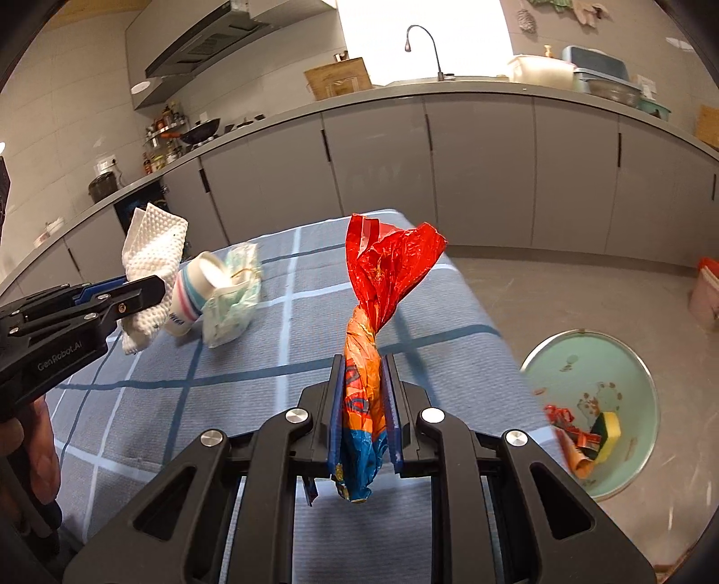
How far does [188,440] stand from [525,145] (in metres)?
1.21

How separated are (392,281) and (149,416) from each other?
0.842ft

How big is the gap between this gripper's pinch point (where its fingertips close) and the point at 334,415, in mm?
48

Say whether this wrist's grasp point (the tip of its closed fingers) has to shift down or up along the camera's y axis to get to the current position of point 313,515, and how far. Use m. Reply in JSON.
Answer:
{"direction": "down", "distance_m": 0.089}

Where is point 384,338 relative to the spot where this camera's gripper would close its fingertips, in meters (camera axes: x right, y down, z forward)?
(0.020, 0.000, 0.104)

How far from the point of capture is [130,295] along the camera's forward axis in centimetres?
11.9

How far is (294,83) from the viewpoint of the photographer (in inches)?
53.70

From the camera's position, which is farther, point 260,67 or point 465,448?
point 260,67

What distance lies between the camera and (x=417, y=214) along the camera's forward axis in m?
1.15

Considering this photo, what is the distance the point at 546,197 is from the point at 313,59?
1.53m

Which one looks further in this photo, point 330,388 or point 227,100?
point 227,100

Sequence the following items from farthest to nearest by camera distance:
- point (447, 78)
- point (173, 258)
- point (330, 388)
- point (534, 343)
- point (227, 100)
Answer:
point (227, 100), point (447, 78), point (534, 343), point (173, 258), point (330, 388)

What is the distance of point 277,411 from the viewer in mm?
190

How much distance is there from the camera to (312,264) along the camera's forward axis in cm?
36.1

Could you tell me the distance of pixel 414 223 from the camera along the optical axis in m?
1.18

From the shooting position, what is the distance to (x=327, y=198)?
4.035 feet

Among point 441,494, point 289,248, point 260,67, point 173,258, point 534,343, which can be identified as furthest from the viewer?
point 260,67

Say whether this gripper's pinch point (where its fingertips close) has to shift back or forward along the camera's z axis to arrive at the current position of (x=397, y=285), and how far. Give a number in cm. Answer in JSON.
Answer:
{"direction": "forward", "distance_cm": 1.9}

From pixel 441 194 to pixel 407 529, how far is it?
3.725 feet

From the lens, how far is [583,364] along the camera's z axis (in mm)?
299

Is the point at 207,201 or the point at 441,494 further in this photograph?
the point at 207,201

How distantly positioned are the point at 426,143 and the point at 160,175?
1.69 m

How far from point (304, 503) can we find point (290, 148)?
1.30 metres

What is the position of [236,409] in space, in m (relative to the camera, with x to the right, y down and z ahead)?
(-0.100, 0.092, 0.195)

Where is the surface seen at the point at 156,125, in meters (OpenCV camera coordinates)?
(-1.720, -1.433, 1.524)

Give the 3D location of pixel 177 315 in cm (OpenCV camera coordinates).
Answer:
(-19.6, 2.1, 25.2)

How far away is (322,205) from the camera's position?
4.145ft
